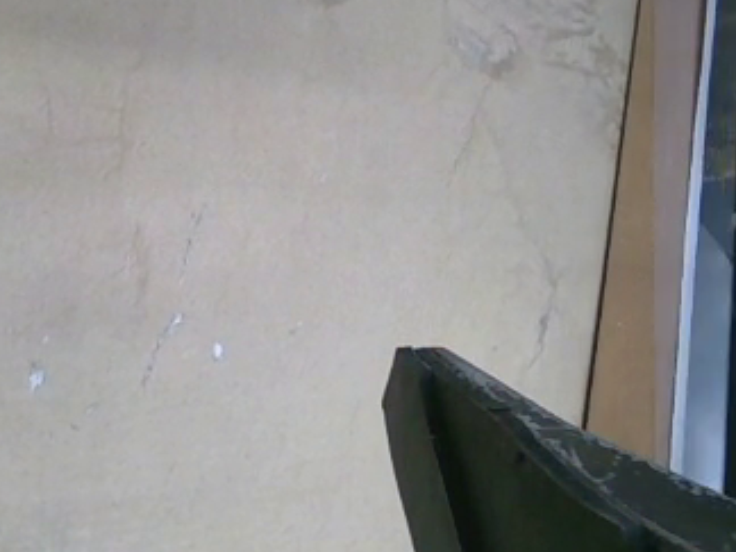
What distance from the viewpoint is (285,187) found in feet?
1.195

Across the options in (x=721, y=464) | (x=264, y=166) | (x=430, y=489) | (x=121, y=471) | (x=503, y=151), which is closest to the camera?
(x=430, y=489)

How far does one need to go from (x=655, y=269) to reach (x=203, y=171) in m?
0.287

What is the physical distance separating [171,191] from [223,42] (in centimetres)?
5.8

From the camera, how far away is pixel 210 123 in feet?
1.111

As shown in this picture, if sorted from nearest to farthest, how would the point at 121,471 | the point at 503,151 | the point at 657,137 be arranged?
the point at 121,471 → the point at 503,151 → the point at 657,137

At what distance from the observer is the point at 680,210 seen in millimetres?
557

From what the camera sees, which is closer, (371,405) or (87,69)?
(87,69)

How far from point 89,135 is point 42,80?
0.024 metres

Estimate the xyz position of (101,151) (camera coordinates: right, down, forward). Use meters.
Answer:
(-0.087, -0.041, 0.307)

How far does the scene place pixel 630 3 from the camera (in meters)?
0.526

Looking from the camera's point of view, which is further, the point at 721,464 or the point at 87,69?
the point at 721,464

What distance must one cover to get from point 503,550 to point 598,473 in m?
0.018

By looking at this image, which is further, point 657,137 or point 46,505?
point 657,137

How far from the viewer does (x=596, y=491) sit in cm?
9.6

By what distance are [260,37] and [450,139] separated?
0.110 metres

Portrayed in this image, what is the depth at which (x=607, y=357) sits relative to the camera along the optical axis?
20.08 inches

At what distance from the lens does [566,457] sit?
0.104m

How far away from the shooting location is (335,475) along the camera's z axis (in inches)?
15.22

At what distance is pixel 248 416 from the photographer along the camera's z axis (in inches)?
13.97

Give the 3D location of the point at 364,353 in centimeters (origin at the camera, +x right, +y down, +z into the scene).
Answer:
(-0.3, 3.0, 39.6)

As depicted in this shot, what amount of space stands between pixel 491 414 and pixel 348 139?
279 mm

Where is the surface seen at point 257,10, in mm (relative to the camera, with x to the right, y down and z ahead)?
(-41, -97, 352)
